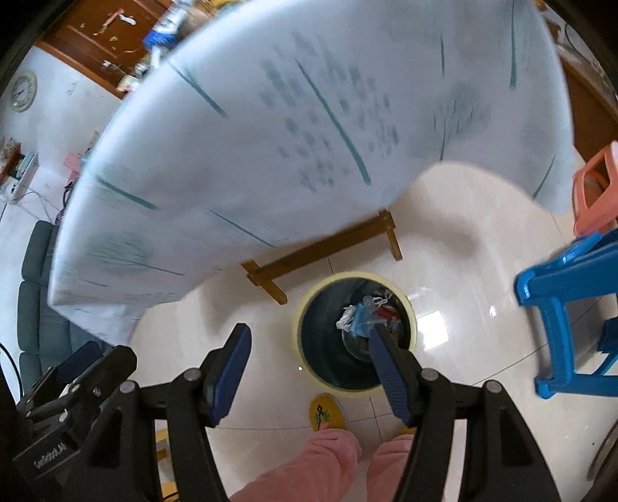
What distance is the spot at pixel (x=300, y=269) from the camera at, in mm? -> 759 millimetres
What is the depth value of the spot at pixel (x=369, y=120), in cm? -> 12.0 centimetres
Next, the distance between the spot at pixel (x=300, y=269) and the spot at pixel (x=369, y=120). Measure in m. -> 0.650 metres
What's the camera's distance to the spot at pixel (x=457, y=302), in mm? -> 543 millimetres
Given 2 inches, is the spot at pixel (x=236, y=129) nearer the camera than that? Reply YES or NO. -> NO
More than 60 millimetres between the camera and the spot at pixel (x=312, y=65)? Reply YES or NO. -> YES
